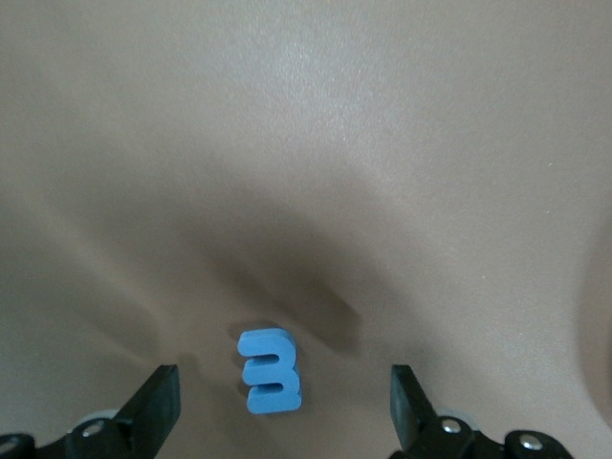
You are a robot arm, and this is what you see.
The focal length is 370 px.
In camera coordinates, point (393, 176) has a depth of 154 mm.
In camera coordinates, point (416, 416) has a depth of 115 mm.
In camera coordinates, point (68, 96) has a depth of 145 mm.
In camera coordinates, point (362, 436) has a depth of 175 mm.
